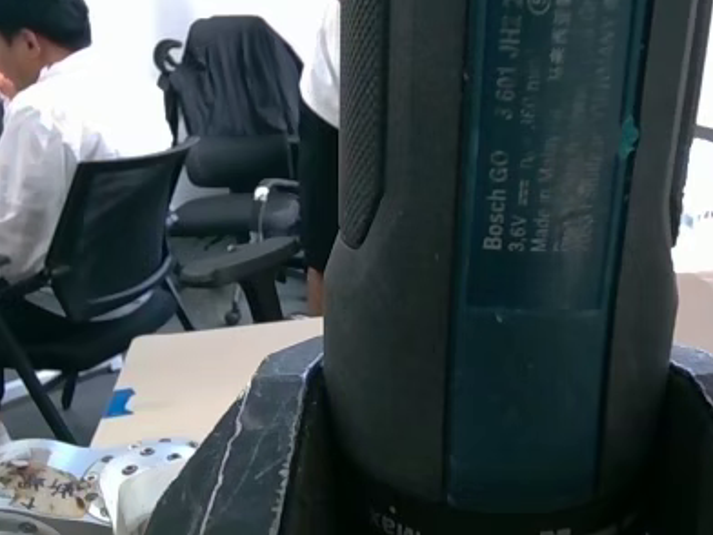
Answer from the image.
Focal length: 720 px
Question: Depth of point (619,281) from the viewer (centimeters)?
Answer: Depth: 6.2 centimeters.

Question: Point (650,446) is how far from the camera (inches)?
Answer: The camera is 2.8 inches from point (650,446).

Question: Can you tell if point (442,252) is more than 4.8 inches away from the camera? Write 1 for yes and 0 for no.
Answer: 0

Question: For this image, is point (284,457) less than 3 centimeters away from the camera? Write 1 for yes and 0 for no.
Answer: 0

